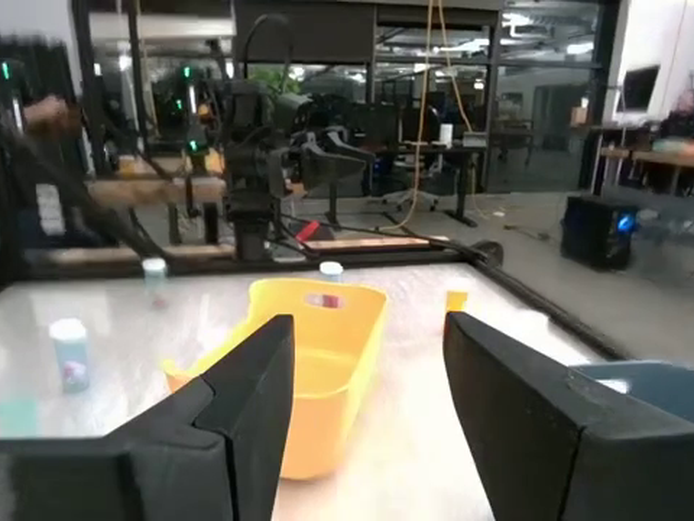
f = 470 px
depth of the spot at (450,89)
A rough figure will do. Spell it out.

Four hundred fifty-six centimetres.

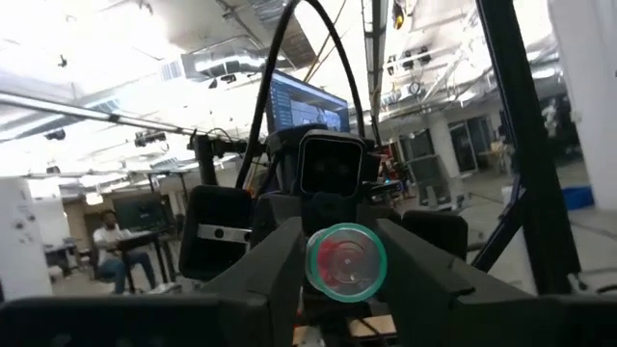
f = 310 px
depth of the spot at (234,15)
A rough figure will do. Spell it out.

Three hundred eight centimetres.

